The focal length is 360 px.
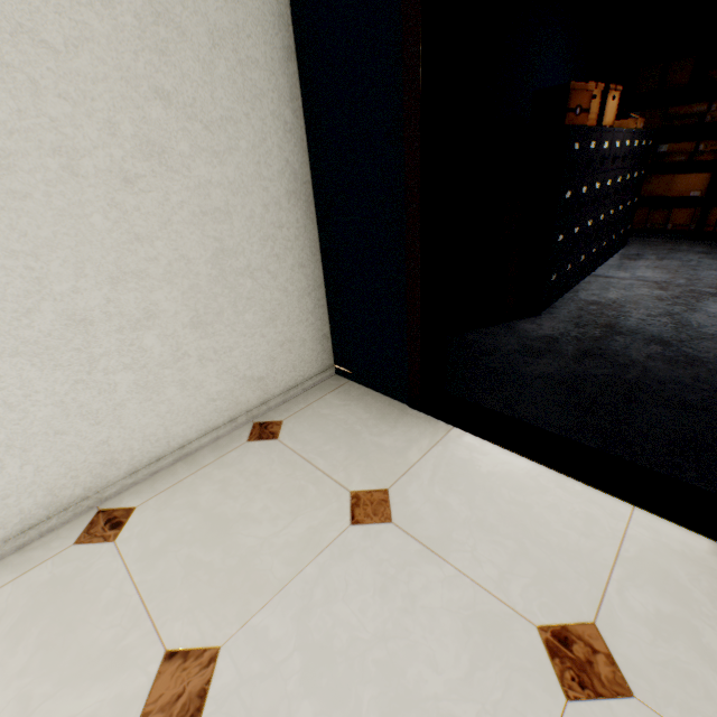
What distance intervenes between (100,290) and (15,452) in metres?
0.65

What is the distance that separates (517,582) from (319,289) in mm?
1643

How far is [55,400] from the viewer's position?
133 centimetres

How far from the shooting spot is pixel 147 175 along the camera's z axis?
4.42ft

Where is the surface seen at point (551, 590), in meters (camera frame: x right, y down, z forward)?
(0.59, 0.71, 1.09)

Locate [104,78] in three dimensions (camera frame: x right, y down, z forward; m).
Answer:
(-0.84, -0.93, 1.19)

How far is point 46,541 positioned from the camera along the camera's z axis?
1389 mm

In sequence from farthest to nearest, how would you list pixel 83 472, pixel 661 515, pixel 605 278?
pixel 605 278 > pixel 83 472 > pixel 661 515

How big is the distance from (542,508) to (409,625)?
66 cm

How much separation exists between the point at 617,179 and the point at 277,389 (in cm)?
401

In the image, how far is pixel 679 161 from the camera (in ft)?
15.5

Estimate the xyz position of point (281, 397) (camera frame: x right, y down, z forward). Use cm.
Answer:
(-45, 23, 210)

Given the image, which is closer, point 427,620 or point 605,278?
point 427,620

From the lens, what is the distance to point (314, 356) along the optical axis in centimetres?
221

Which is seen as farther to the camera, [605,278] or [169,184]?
[605,278]

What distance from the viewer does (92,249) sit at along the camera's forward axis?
1.29 m

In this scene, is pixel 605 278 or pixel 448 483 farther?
pixel 605 278

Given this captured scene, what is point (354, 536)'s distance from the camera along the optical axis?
4.29 feet

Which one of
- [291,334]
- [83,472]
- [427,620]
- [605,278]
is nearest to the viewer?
[427,620]

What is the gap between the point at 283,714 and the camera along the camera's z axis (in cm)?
89

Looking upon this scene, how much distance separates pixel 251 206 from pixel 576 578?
1906 mm

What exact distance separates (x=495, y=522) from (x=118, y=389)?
157 centimetres

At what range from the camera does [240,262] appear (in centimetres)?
171
